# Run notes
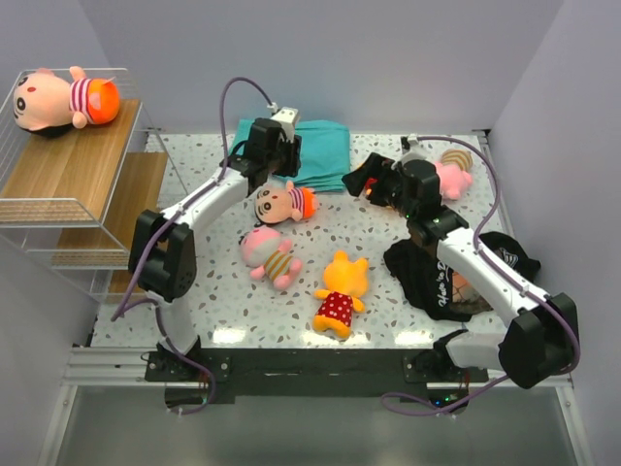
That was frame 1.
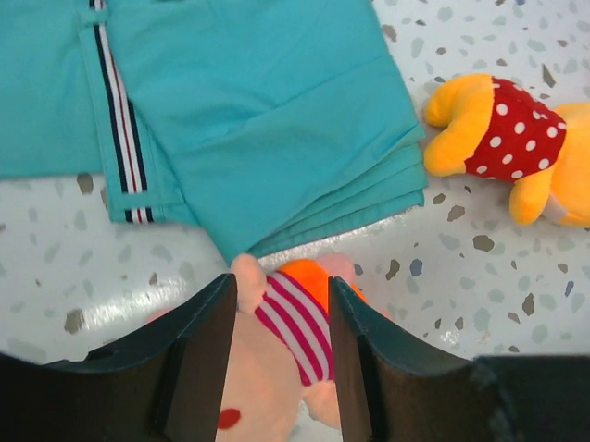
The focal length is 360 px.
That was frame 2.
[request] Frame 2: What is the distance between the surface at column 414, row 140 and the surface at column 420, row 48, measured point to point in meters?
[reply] Around 0.122 metres
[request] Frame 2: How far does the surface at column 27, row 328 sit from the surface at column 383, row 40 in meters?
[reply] Around 0.376 metres
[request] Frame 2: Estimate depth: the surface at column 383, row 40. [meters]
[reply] Around 0.313 metres
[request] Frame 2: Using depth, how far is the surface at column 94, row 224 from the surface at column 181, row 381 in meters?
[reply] Around 0.263 metres
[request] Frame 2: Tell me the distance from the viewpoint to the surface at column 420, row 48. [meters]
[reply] Around 0.357 metres
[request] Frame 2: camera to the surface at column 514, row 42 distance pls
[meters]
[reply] Around 0.371 metres
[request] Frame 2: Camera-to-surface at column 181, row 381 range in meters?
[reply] Around 0.076 metres
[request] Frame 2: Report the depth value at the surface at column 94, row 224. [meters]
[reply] Around 0.297 metres
